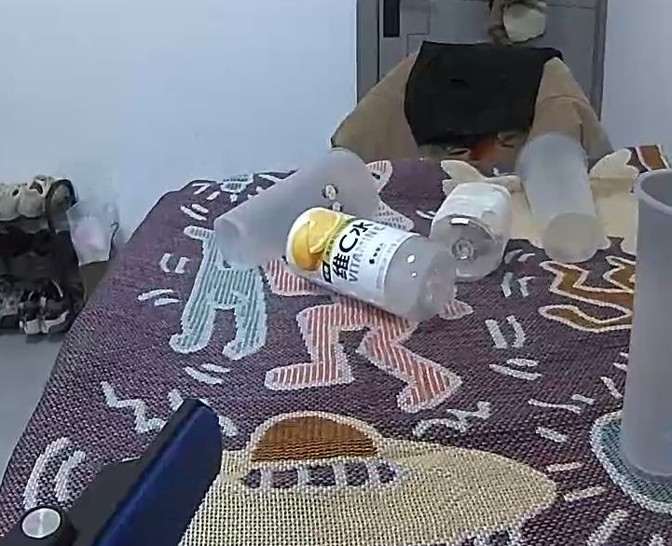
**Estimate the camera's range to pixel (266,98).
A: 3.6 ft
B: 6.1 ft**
B

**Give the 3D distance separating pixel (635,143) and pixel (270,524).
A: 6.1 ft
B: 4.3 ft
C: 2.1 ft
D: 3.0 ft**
A

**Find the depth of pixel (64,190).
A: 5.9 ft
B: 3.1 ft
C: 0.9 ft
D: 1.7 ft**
A

